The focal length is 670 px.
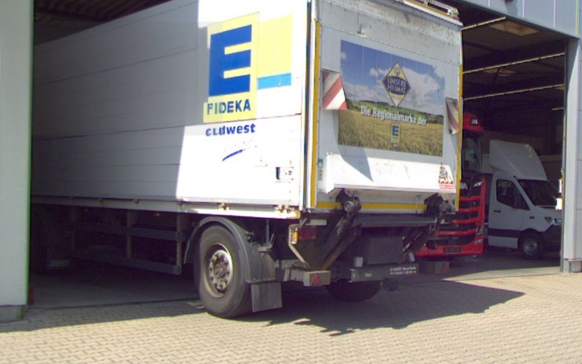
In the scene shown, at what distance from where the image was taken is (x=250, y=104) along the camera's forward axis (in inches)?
282

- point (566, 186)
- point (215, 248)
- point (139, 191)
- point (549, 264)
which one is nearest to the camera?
point (215, 248)

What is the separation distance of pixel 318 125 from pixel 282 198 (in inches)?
31.2

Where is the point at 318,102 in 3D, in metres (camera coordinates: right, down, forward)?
(0.28, -0.74, 6.56)

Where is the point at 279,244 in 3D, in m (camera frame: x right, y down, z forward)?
(-0.12, 0.66, 7.34)

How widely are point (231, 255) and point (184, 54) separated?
2.38 metres

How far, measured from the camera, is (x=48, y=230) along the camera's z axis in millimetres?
11112

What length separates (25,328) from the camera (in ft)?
22.7

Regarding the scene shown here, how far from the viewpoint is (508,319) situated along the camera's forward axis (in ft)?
25.7

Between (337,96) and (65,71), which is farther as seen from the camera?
(65,71)

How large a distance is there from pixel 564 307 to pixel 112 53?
277 inches

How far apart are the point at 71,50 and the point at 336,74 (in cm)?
534

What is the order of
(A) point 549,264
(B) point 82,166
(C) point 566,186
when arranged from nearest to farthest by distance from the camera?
1. (B) point 82,166
2. (C) point 566,186
3. (A) point 549,264

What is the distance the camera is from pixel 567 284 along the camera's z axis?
11181 mm

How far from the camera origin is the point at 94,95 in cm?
985

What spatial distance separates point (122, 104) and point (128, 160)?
74cm

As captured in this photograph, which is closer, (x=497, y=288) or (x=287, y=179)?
(x=287, y=179)

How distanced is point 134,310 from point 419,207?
3.45 meters

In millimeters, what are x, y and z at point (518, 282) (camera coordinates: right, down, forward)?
(3959, 1686, 11223)

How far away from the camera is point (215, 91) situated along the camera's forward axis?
301 inches

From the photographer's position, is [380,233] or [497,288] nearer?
[380,233]

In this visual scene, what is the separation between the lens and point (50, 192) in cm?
1093

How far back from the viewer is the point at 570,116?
13.4 metres
